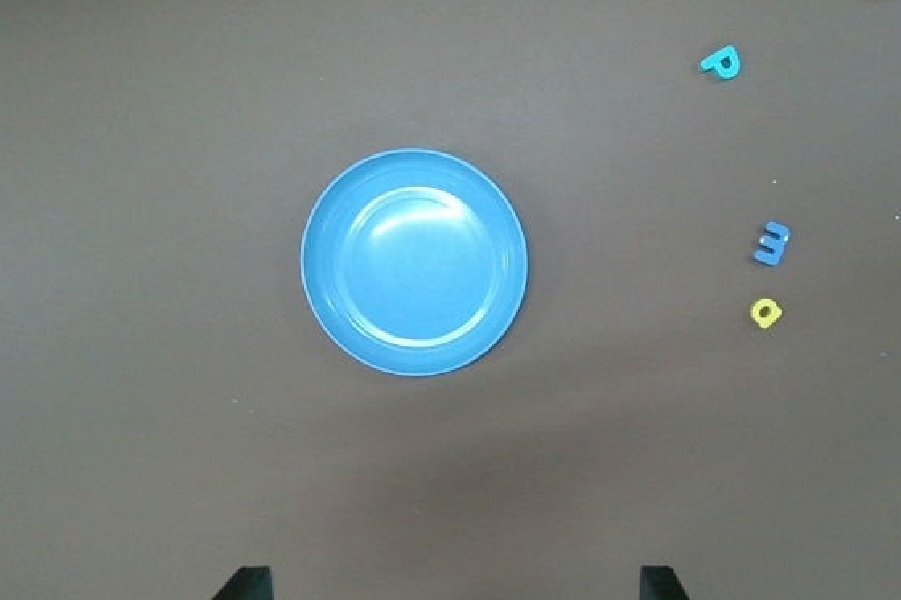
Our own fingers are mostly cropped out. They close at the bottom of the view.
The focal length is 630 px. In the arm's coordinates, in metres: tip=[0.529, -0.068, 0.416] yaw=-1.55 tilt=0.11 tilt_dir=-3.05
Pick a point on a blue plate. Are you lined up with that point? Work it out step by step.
Blue plate: at (412, 263)
Going straight down, the gripper lands at: (482, 324)
Offset right in the image ≈ -0.062 m
Offset up in the image ≈ 0.056 m
Image right, in the arm's axes = (cos(yaw), sin(yaw)) = (cos(-1.55), sin(-1.55)) = (0.021, -1.000)
Image up, in the arm's axes = (-sin(yaw), cos(yaw)) = (1.000, 0.021)
Move = offset right × image right + offset up × image up = -0.062 × (0.021, -1.000) + 0.056 × (1.000, 0.021) = (0.055, 0.063) m
Goal = tip + move = (0.529, -0.068) + (0.055, 0.063) = (0.584, -0.005) m
Distance to move = √(0.055² + 0.063²) = 0.084 m
Lined up (within 0.02 m)? 0.084 ≥ 0.02, so no
